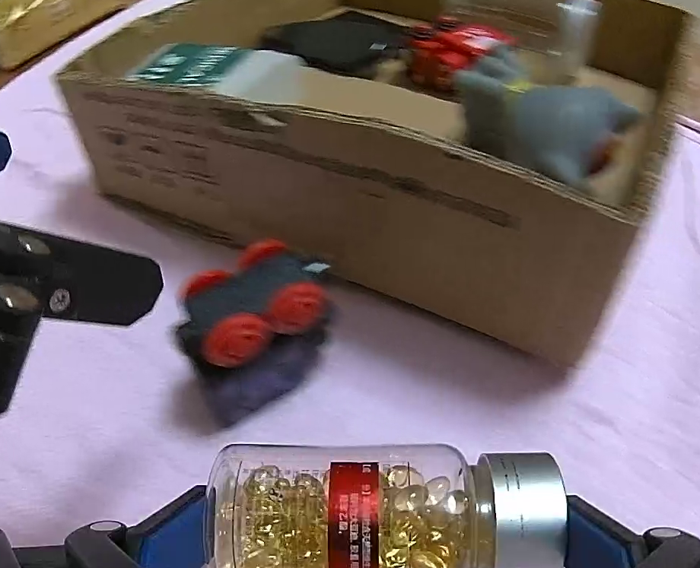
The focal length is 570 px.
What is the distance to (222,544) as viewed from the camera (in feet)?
0.38

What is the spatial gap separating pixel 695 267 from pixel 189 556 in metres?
0.24

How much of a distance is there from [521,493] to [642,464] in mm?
86

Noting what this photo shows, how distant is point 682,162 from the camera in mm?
285

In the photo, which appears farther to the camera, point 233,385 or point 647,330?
point 647,330

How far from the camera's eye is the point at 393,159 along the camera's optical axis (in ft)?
0.55

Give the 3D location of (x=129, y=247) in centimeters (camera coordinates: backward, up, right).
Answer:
(-25.2, 1.9, -10.3)

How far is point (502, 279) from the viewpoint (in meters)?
0.18

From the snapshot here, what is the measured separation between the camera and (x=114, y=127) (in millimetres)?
229

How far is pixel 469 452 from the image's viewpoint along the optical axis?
18.0 centimetres

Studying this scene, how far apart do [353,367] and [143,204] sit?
0.451ft

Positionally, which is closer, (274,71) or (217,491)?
(217,491)

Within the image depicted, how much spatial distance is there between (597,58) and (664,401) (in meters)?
0.25

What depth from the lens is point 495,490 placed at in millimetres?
118

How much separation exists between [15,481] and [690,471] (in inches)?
9.86

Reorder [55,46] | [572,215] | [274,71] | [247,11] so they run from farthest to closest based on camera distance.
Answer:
[55,46] → [247,11] → [274,71] → [572,215]

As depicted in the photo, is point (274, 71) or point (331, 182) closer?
point (331, 182)

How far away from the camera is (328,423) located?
0.19 meters

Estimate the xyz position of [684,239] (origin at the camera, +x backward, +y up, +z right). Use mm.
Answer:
(-243, 27, 162)

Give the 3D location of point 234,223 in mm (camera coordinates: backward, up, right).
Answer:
(-235, 26, -48)

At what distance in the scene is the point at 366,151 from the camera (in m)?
0.17

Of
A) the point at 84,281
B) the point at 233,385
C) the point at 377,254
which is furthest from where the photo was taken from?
the point at 377,254
